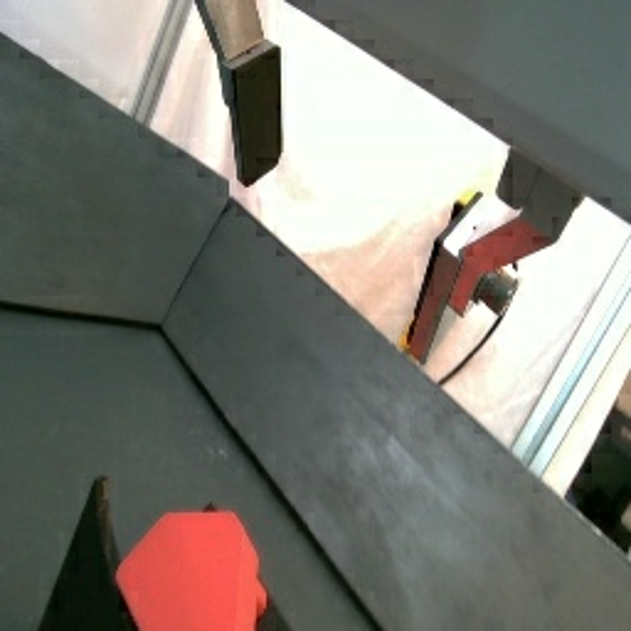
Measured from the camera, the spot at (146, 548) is 0.169 metres away.
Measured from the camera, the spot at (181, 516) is 0.175 metres away.
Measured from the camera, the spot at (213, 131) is 0.831 metres away.
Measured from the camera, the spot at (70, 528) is 0.247 metres away.
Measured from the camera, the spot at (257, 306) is 0.523 metres away.
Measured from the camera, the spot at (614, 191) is 0.061 metres away.
